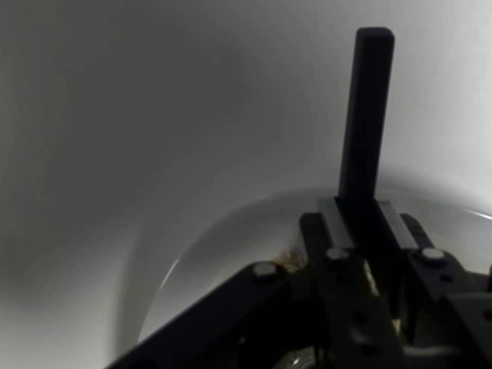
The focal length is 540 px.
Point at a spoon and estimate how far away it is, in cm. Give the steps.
Position in the image: (367, 111)
Opposite edges: (354, 214), (376, 27)
Apparent size = sqrt((376 - 354)**2 + (214 - 27)**2) = 188 px
Real size ~ 5.5 cm
Depth = focal length * real size / apparent size = 540 * 5.5 / 188 = 15.8 cm
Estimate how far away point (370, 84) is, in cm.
15.3
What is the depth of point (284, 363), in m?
0.12
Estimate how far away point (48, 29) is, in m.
0.23
